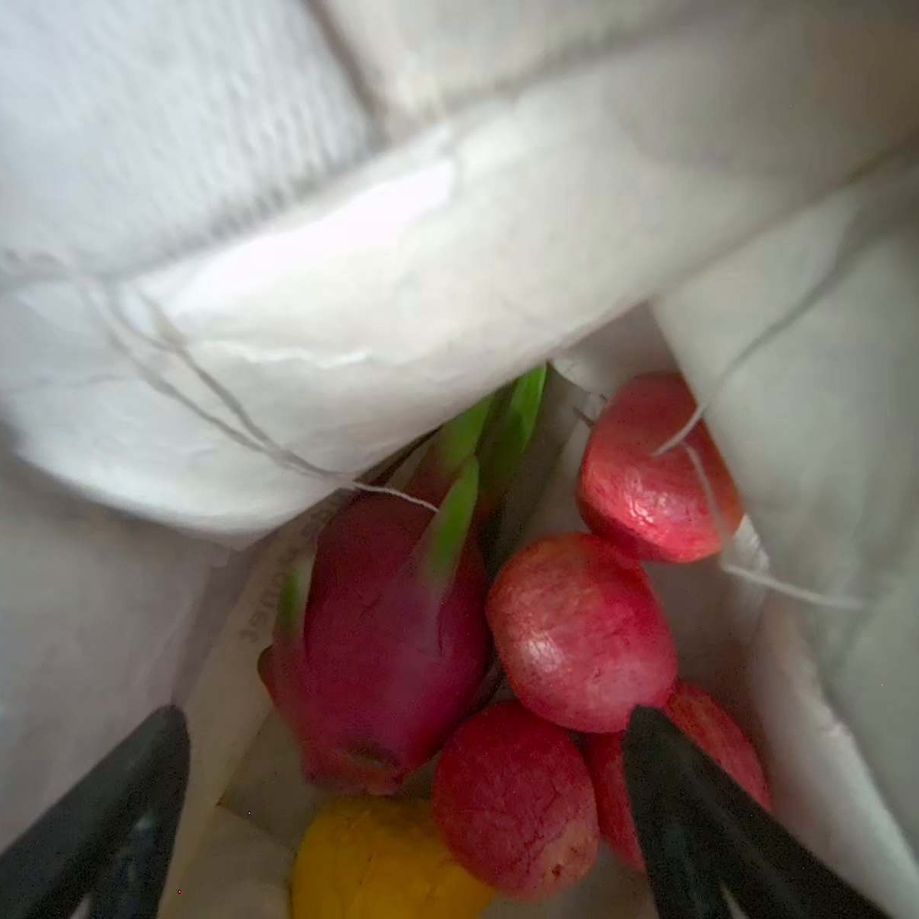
**For the fingertips, which is closer: the yellow fruit at <378, 868> or the grocery bag at <456, 238>?**
the grocery bag

